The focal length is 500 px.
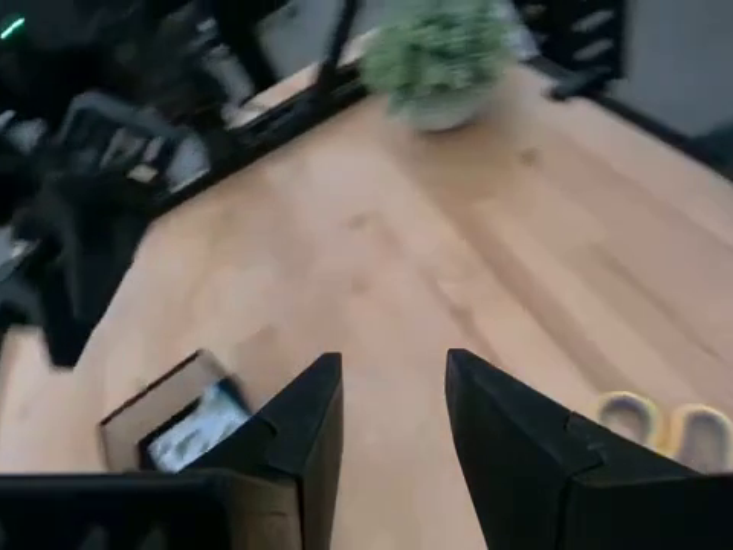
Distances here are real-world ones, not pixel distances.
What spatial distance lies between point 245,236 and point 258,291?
0.093 m

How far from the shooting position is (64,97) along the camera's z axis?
0.316 meters

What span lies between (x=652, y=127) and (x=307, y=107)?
1.294ft

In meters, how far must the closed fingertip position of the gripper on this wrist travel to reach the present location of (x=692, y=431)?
0.261

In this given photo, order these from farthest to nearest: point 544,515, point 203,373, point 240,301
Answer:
point 240,301 > point 203,373 > point 544,515

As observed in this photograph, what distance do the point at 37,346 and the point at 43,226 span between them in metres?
0.362

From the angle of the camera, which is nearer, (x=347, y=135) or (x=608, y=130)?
(x=608, y=130)

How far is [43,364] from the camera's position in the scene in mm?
543

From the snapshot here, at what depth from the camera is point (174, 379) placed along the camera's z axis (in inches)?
15.88

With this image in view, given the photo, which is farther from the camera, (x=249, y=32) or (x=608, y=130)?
(x=249, y=32)

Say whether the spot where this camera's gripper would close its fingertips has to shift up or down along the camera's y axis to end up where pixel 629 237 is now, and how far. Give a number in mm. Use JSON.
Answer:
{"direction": "up", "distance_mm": 49}

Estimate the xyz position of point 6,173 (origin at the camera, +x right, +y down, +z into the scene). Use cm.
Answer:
(-20.4, -5.8, 27.0)

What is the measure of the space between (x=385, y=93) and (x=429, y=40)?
2.81 inches

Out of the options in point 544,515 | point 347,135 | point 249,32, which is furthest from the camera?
point 249,32

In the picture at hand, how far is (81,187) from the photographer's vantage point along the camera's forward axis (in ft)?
0.846

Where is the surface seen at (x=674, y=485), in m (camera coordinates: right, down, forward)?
(0.027, 0.018, 0.044)

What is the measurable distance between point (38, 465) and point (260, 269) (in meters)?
0.278

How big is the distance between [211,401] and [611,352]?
307 millimetres

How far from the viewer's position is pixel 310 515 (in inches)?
2.58

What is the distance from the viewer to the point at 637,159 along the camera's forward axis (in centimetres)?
42.9

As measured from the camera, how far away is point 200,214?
0.618m

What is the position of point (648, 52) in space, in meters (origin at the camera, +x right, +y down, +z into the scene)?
(0.999, -0.790, 1.791)

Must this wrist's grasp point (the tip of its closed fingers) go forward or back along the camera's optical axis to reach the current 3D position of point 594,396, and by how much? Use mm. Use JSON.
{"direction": "forward", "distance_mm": 209}

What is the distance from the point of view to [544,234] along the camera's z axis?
413 mm

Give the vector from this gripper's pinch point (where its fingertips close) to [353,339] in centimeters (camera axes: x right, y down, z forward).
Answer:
(-1.7, 3.4, 30.4)

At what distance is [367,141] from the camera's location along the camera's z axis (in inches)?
23.25
